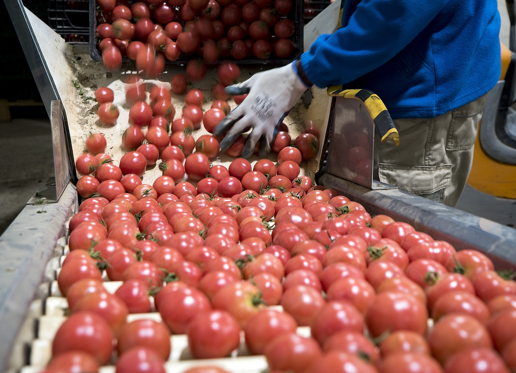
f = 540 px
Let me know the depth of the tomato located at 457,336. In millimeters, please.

646 millimetres

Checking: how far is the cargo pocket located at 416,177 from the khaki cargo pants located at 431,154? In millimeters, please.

60 millimetres

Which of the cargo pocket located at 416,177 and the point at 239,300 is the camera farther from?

the cargo pocket located at 416,177

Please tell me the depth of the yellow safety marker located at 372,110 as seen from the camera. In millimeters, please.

973 millimetres

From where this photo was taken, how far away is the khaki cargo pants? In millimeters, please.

1172 millimetres

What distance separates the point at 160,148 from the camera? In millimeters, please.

1279 millimetres

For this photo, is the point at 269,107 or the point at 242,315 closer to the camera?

the point at 242,315

